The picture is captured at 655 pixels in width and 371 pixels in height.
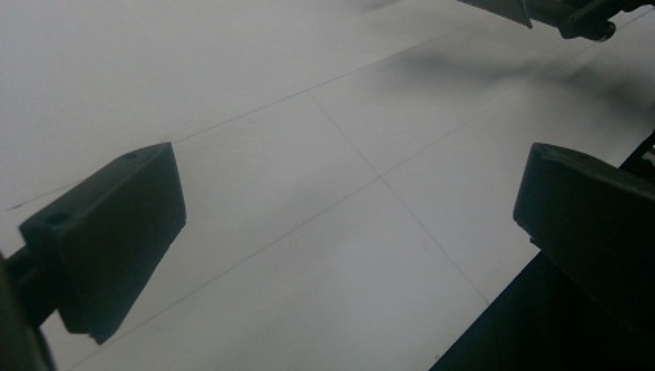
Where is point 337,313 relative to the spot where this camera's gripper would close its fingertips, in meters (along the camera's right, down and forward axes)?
(0.001, 0.076, 0.080)

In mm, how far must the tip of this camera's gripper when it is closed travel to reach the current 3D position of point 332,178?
124

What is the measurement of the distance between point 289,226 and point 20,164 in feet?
0.524

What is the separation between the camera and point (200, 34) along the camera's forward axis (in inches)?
10.79

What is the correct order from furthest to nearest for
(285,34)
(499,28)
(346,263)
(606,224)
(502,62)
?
1. (499,28)
2. (502,62)
3. (285,34)
4. (346,263)
5. (606,224)

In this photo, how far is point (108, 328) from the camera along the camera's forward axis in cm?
6.2

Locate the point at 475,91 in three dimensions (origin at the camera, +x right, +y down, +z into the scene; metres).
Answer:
(0.136, -0.087, 0.309)

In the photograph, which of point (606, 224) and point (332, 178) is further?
point (332, 178)

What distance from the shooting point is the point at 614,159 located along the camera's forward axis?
0.991ft

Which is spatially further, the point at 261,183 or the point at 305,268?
the point at 261,183

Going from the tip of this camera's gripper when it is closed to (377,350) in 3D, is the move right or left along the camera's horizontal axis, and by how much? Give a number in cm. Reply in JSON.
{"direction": "right", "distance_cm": 2.3}

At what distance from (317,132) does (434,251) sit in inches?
4.61

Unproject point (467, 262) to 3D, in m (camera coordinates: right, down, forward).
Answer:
(0.092, 0.050, 0.221)

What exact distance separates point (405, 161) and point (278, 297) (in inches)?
5.30

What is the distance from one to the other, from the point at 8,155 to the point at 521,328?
324 millimetres

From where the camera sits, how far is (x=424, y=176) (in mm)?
248

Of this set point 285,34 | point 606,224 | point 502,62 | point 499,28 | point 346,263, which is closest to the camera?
point 606,224

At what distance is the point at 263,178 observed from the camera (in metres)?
0.221

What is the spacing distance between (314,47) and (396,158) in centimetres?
12.7

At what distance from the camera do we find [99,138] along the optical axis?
0.693ft

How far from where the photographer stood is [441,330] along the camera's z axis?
7.67 inches

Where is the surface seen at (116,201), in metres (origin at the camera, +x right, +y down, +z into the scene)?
(-0.040, 0.003, 0.064)

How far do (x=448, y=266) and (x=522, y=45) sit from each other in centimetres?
28.9

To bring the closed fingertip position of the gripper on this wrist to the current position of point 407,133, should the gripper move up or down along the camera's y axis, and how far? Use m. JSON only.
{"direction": "up", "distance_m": 0.037}

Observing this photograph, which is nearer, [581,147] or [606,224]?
[606,224]

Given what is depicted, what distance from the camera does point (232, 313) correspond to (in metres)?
0.177

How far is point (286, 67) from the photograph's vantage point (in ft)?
0.905
